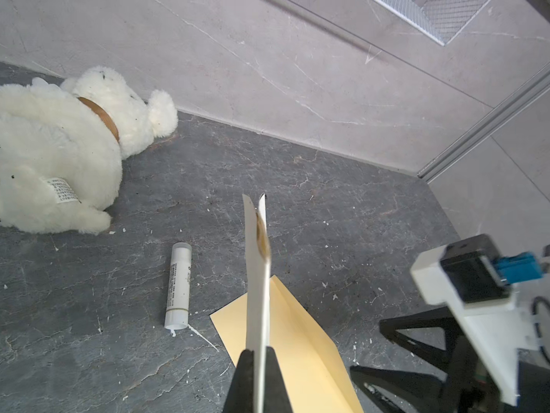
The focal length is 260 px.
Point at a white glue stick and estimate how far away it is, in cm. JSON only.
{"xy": [179, 277], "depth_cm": 31.2}
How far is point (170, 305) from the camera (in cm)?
29.5
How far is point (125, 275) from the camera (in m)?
0.31
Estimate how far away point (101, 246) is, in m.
0.32
